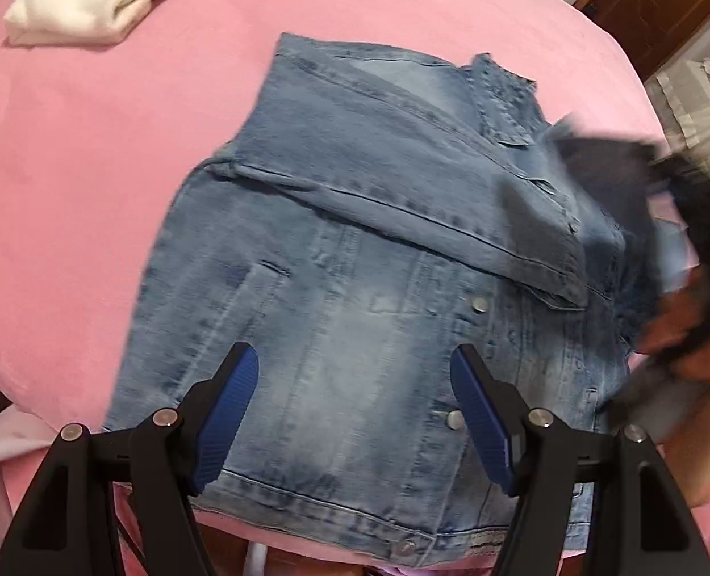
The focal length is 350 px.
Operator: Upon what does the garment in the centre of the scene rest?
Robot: On a pink surface.
Operator: Roughly how far is the faded blue denim jacket @ [364, 257] from the pink bed sheet @ [80, 149] in the actual scene? Reply in plain English.
Robot: 30.2 cm or so.
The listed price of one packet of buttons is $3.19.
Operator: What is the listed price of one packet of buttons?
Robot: The listed price of one packet of buttons is $3.19.
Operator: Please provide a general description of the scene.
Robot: A faded blue denim jacket lies on a pink surface, with one sleeve folded across its front. Black gripper jaws with blue pads appear at the bottom of the view, and a blurred dark object and part of a hand are visible on the right. A cream-coloured cloth lies near the upper left corner.
